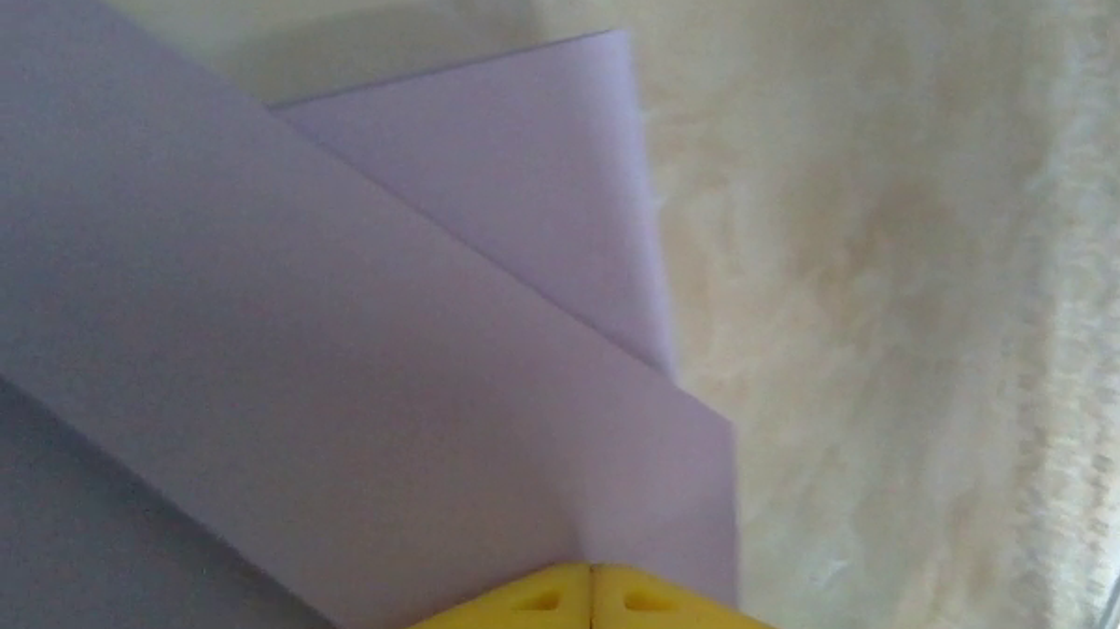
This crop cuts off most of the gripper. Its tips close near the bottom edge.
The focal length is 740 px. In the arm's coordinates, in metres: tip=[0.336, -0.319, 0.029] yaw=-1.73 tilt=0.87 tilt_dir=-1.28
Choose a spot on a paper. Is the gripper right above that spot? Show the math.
Paper: at (374, 422)
Where the gripper would land: (535, 577)
Offset right in the picture: about -0.028 m
Offset up in the picture: about 0.027 m
Picture right, in the arm's axes = (cos(yaw), sin(yaw)) = (cos(-1.73), sin(-1.73)) = (-0.159, -0.987)
Picture up, in the arm's axes = (-sin(yaw), cos(yaw)) = (0.987, -0.159)
Move = offset right * picture right + offset up * picture up = -0.028 * (-0.159, -0.987) + 0.027 * (0.987, -0.159) = (0.031, 0.023) m
New position = tip + move = (0.336, -0.319) + (0.031, 0.023) = (0.367, -0.296) m
Length of the move = sqrt(0.031^2 + 0.023^2) = 0.039 m
Lined up (within 0.02 m)? 0.039 >= 0.02, so no
